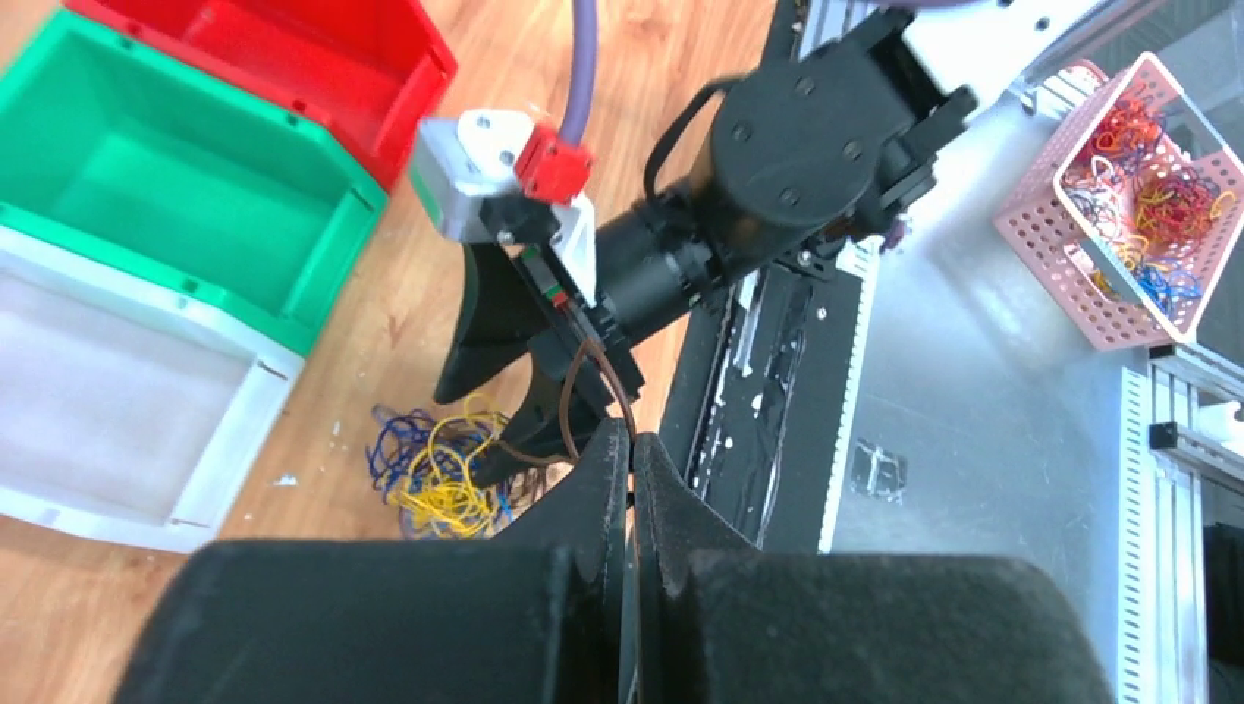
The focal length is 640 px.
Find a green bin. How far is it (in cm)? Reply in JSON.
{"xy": [175, 179], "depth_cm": 40.4}
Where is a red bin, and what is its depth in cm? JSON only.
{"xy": [348, 59], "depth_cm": 46.2}
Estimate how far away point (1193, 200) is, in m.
0.726
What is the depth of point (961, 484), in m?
0.572
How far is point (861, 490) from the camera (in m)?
0.533
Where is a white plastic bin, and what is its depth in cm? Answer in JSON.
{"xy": [144, 385], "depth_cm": 37.1}
